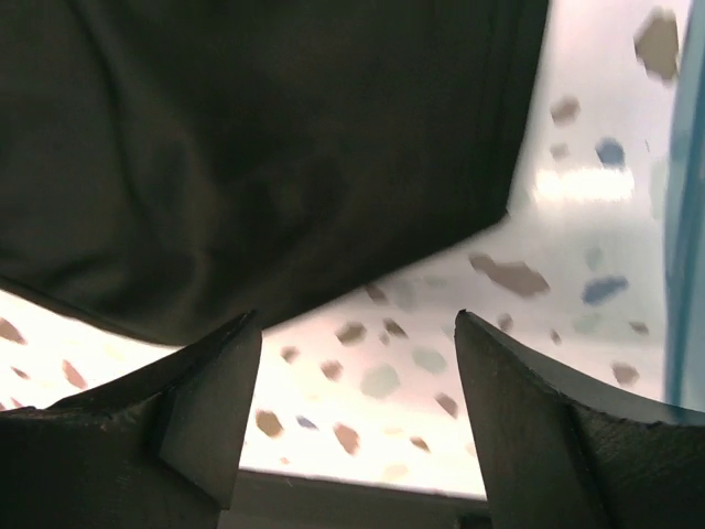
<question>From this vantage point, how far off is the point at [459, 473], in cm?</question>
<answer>~20.9 cm</answer>
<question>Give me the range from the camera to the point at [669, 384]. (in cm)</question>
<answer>~16.7 cm</answer>
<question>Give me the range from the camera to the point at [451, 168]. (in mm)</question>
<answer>~147 mm</answer>
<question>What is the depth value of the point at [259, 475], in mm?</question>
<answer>~235 mm</answer>
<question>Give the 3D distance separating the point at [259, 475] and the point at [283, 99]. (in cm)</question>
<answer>~19.4 cm</answer>
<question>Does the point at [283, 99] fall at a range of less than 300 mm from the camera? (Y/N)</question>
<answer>Y</answer>
